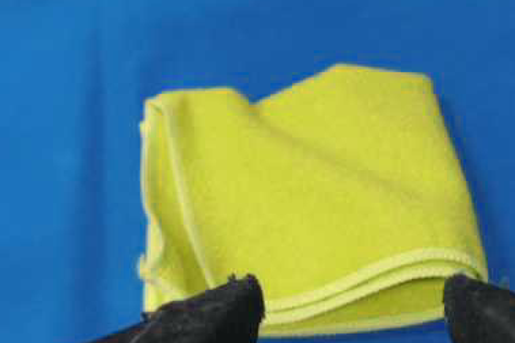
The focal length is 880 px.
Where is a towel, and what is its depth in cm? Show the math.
Location: (325, 188)
Endpoints: (147, 230), (464, 180)
Span in pixels = sqrt((464 - 147)**2 + (230 - 180)**2) = 321 px
Actual span ~ 14.3 cm
Depth = focal length * actual span / span in pixels = 880 * 14.3 / 321 = 39.2 cm
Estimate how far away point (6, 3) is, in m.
0.546
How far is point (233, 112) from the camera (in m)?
0.436
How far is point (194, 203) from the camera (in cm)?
39.8
